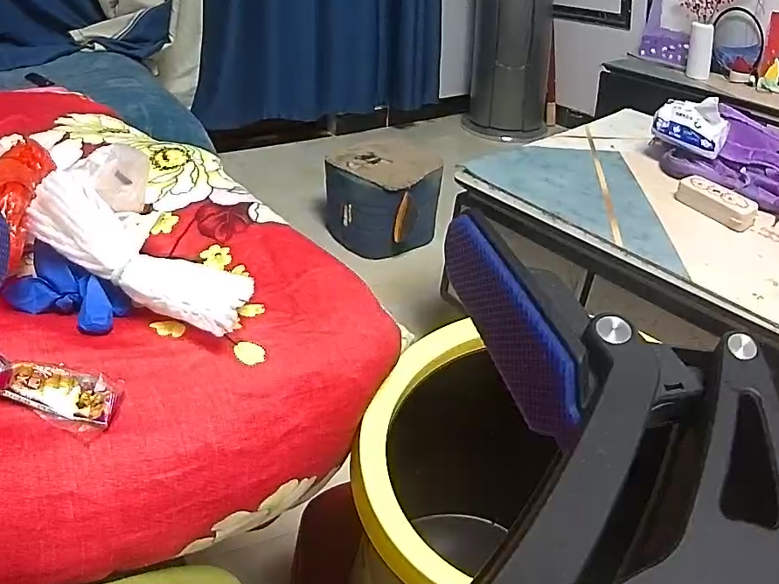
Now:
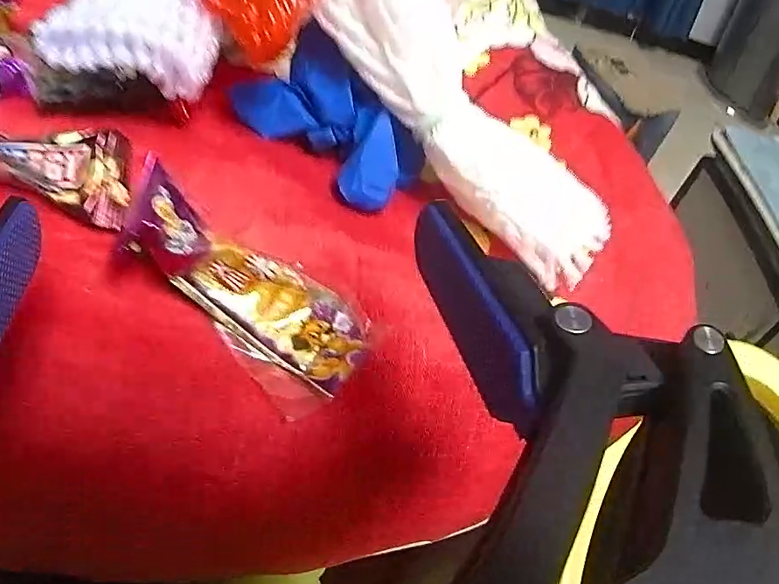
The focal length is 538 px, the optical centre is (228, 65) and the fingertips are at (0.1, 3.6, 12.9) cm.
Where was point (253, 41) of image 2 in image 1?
[5, 260]
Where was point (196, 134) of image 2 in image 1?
out of view
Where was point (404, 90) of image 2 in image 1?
[97, 261]
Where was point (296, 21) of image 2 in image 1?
[22, 242]
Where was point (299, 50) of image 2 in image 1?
[35, 256]
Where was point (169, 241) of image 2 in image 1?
out of view
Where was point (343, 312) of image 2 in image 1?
[98, 383]
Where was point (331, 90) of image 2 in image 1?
[59, 274]
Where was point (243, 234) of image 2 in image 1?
[30, 360]
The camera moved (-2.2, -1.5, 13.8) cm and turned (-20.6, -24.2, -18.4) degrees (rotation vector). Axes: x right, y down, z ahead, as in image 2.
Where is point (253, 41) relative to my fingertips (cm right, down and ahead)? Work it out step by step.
In image 1: (5, 260)
Lens distortion: too large to triangulate
Estimated depth ≈ 17.6 cm
Right of the camera = (x - centre x) · depth / focal length = (253 - 228) · 17.6 / 538 = 0.8 cm
Down from the camera = (y - centre y) · depth / focal length = (41 - 65) · 17.6 / 538 = -0.8 cm
Offset = (right, down, depth) - fingertips = (0.8, -0.8, 17.6) - (0.1, 3.6, 12.9) = (0.7, -4.4, 4.7) cm
If I closed now, would that point be between the fingertips? no
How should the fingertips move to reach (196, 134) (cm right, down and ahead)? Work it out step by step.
In image 1: out of view, so can't triangulate
Estimated depth ≈ 19.8 cm
Right of the camera = (x - centre x) · depth / focal length = (196 - 228) · 19.8 / 538 = -1.2 cm
Down from the camera = (y - centre y) · depth / focal length = (134 - 65) · 19.8 / 538 = 2.5 cm
Offset = (right, down, depth) - fingertips = (-1.2, 2.5, 19.8) - (0.1, 3.6, 12.9) = (-1.3, -1.1, 6.9) cm
If I closed now, would that point be between the fingertips? no
